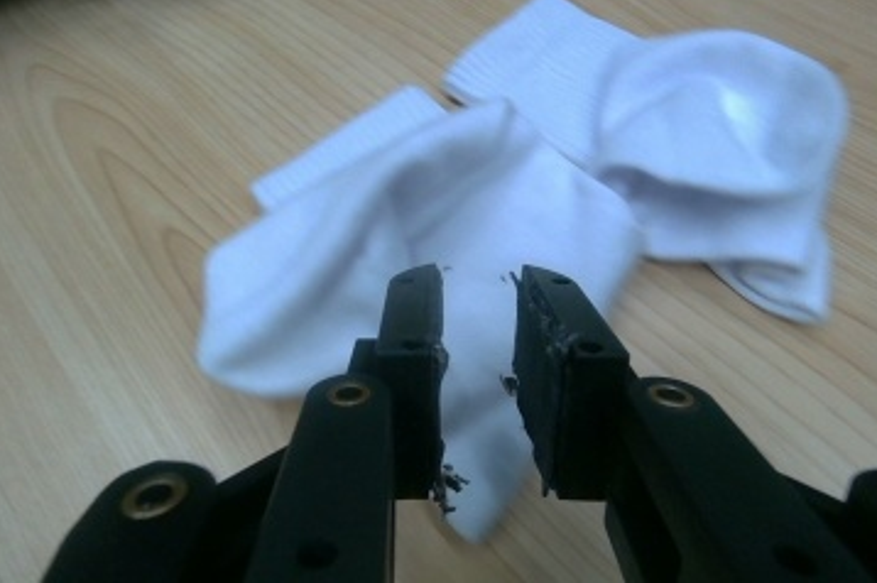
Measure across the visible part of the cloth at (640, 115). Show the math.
Actual size ≈ 13.3 cm
Endpoints: (479, 41), (824, 200)
Size in the image = √((824 - 479)² + (200 - 41)²) = 380 px
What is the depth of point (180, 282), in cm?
16.4
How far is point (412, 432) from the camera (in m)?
0.077
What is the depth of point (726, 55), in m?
0.165
